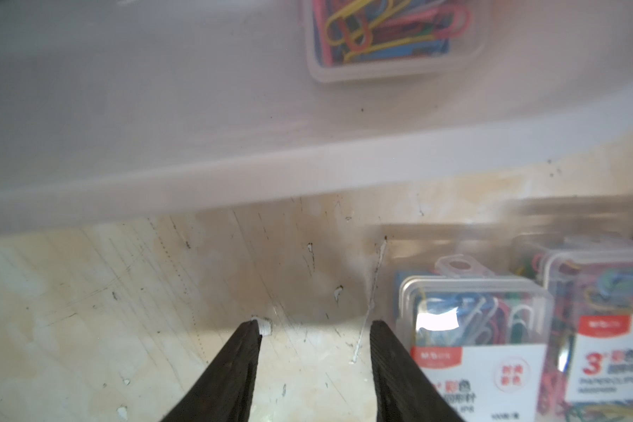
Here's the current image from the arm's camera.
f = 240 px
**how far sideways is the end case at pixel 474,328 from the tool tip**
right 5.7 centimeters

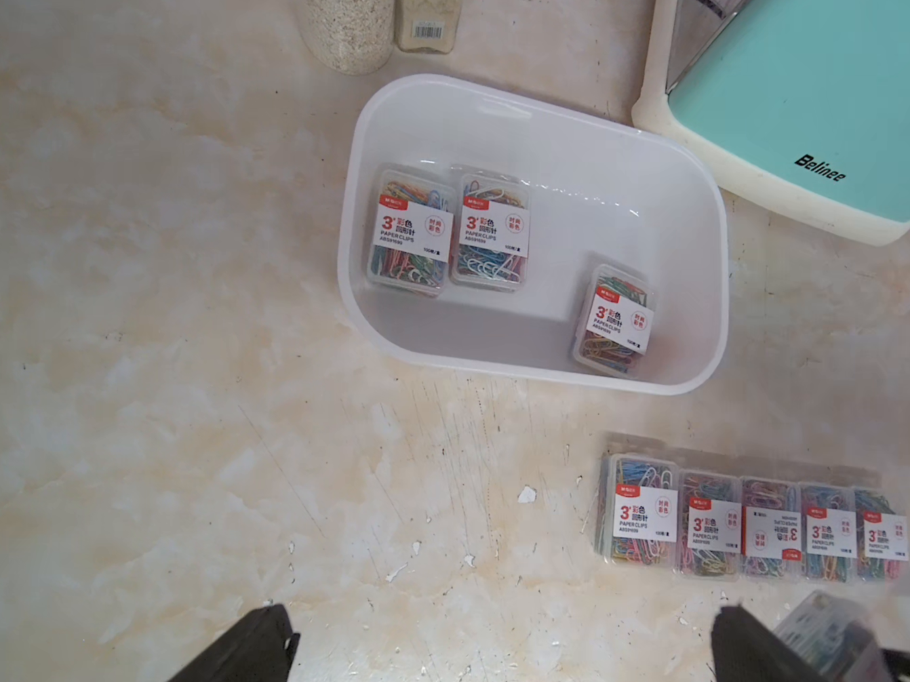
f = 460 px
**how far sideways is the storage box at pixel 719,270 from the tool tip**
right 15.1 centimeters

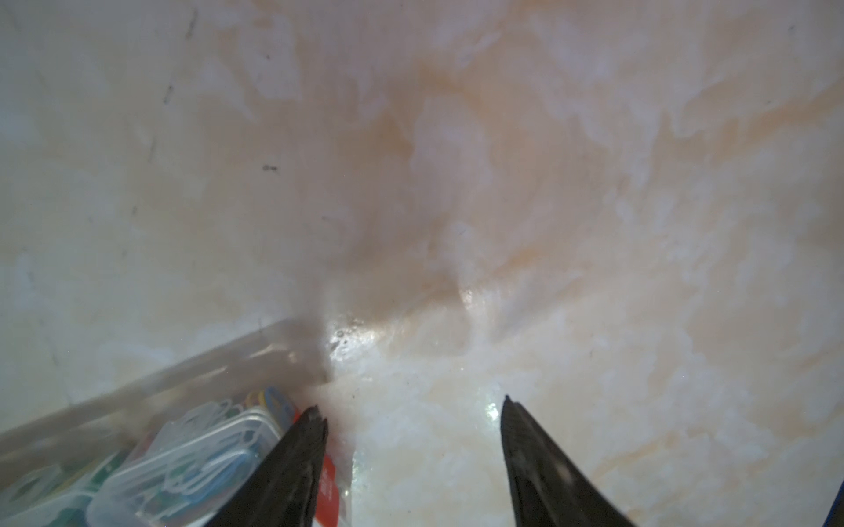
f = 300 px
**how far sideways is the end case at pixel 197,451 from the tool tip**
left 6.4 centimeters

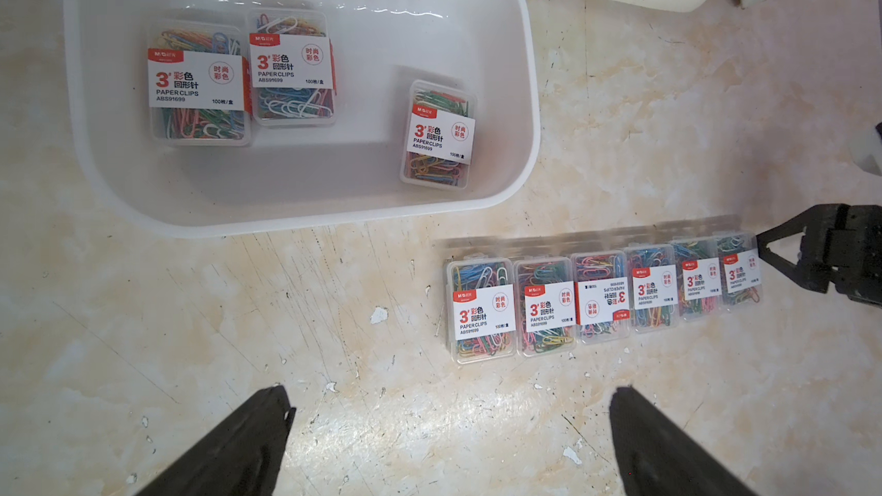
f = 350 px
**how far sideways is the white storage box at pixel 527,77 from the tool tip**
right 5.7 centimeters

